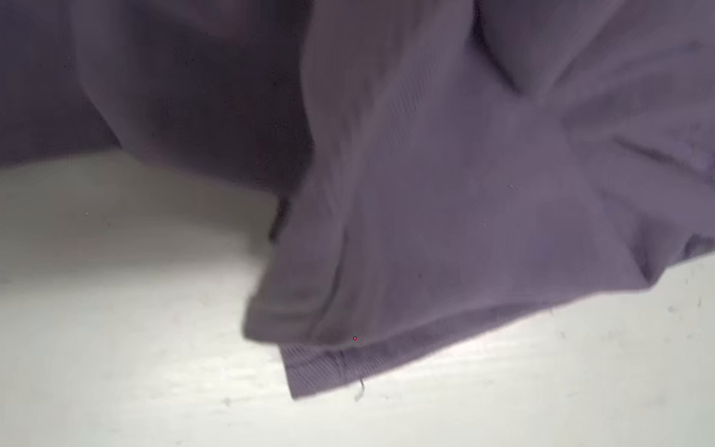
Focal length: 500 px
### Depth estimate for the spot at pixel [194, 258], please.
19.7 cm

### Depth estimate for the spot at pixel [249, 391], please.
20.9 cm

### Depth estimate for the spot at pixel [188, 303], please.
19.9 cm

